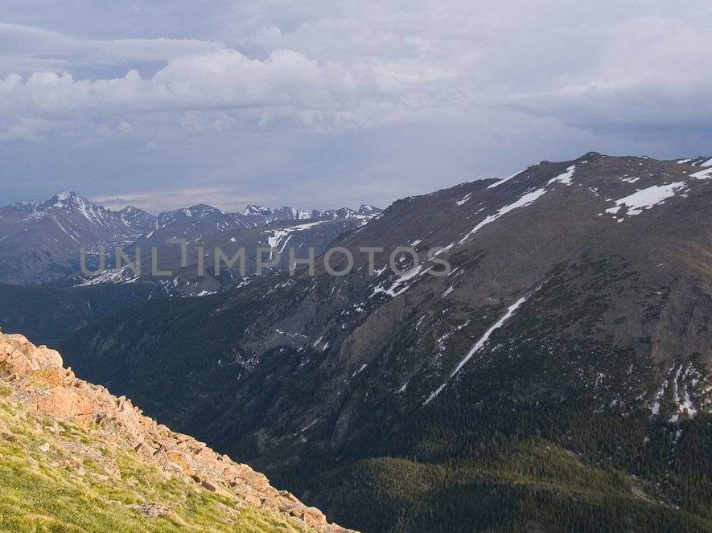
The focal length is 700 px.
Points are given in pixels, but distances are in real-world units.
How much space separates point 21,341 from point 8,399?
12124 mm

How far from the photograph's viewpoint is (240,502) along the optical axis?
39441mm

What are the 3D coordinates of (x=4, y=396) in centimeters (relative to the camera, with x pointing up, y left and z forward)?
(-786, 2111, 3948)

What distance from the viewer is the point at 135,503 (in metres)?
31.6

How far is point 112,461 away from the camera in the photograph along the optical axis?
36.8 meters

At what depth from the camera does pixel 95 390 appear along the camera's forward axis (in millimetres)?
49196

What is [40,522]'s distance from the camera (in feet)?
82.2

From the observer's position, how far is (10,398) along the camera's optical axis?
39.5 metres

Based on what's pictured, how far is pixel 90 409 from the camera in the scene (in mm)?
42930

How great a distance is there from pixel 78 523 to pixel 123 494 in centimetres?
577

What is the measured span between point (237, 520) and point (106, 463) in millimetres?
7683

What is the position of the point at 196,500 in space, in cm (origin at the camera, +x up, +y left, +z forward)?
(-1244, 854, 3633)

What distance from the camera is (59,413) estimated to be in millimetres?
40668

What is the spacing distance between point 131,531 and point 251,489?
17819mm

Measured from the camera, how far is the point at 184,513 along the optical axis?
33.3 meters

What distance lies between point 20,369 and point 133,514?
17959 mm

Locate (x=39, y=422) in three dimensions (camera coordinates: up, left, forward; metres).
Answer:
(-9.06, 18.34, 38.30)

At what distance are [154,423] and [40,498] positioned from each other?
23146 millimetres
